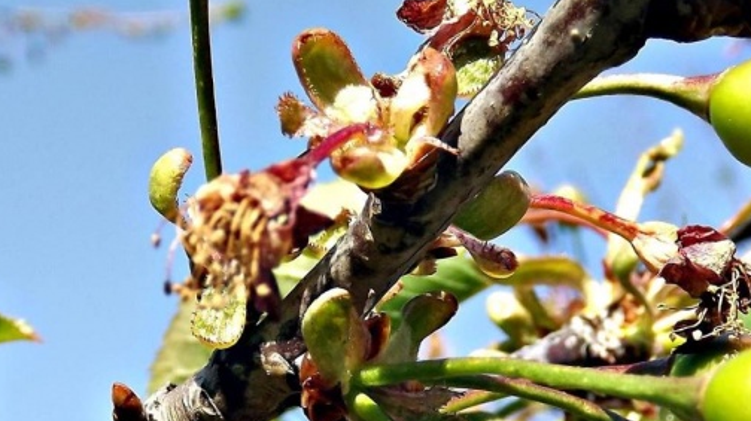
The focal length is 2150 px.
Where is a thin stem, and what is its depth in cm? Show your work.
Position in the image: (543, 375)
Edge pixels: (364, 368), (696, 390)
Size in pixels = √((696 − 364)² + (390 − 368)²) = 333 px
Physical size ≈ 2.1 cm
Depth = focal length × physical size / size in pixels = 2150 × 2.1 / 333 = 13.6 cm
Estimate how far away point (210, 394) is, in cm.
14.4
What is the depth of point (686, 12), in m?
0.130
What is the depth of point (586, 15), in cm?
13.0
